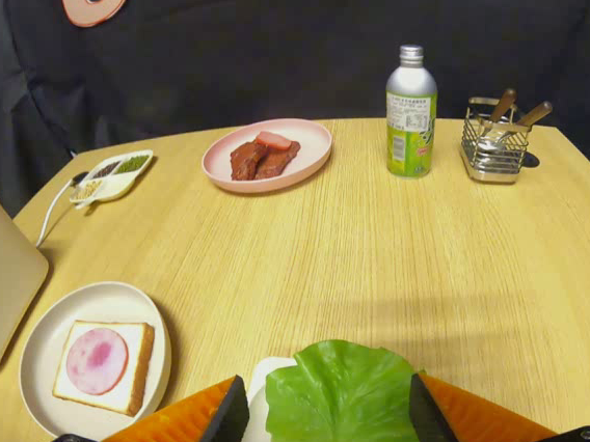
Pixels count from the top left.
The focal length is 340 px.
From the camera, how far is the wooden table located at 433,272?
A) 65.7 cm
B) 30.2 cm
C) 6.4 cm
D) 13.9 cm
B
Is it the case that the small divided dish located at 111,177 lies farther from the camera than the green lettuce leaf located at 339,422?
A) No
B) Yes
B
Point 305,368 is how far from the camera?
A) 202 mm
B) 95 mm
A
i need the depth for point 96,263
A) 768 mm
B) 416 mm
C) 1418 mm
B
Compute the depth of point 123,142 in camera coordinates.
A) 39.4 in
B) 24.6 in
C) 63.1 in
A
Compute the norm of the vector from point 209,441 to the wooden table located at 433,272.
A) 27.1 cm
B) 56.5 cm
A
